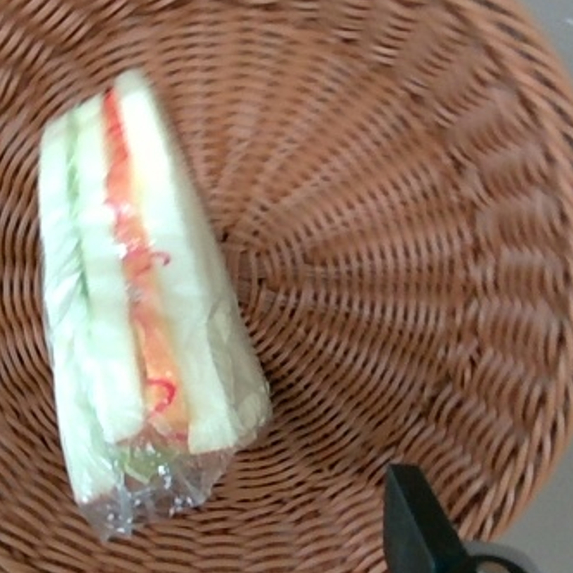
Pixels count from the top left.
> The basket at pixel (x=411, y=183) is the target. How far do I shift sideways and vertically to align?
3.2 inches right, 2.5 inches up
> How far in front of the end effector tip, along its axis, is the basket?
Approximately 4.8 inches
